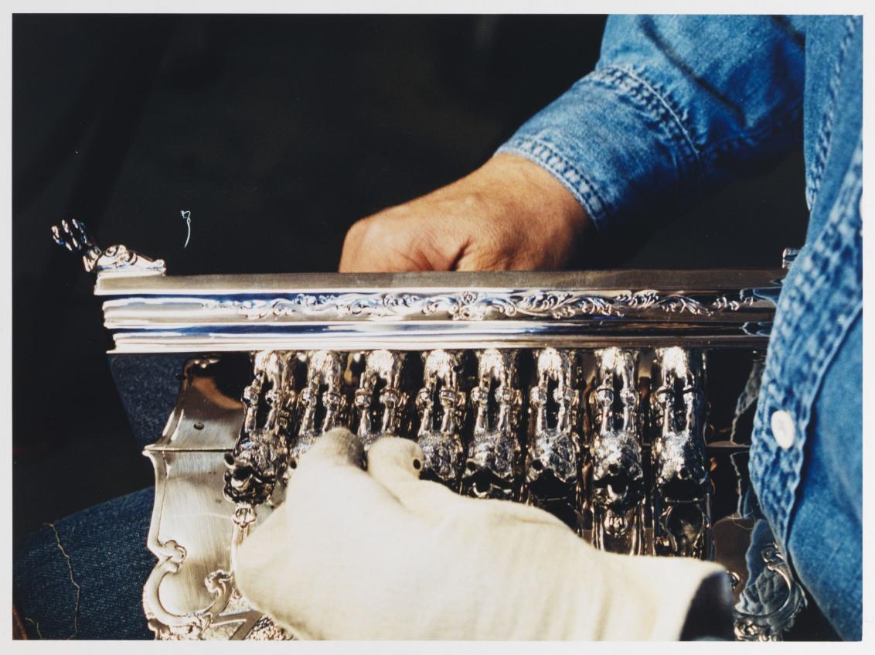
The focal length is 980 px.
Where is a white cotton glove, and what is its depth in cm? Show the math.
Position in the image: (444, 562)
Endpoints: (256, 530), (728, 604)
Apparent span = sqrt((728 - 256)^2 + (604 - 530)^2) = 478 px
Actual span ≈ 19.4 cm
Depth = focal length * actual span / apparent span = 980 * 19.4 / 478 = 39.8 cm
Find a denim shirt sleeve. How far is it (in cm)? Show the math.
Position in the image: (671, 113)
Endpoints: (545, 168), (802, 52)
Apparent span = sqrt((802 - 545)^2 + (168 - 52)^2) = 282 px
Actual span ≈ 15.9 cm
Depth = focal length * actual span / apparent span = 980 * 15.9 / 282 = 55.3 cm
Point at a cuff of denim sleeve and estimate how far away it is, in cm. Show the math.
Position in the image: (612, 148)
Endpoints: (534, 117), (696, 185)
Apparent span = sqrt((696 - 534)^2 + (185 - 117)^2) = 176 px
Actual span ≈ 10.1 cm
Depth = focal length * actual span / apparent span = 980 * 10.1 / 176 = 56.2 cm
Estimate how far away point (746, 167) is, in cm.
56.5
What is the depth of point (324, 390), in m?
0.46
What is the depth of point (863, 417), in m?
0.38
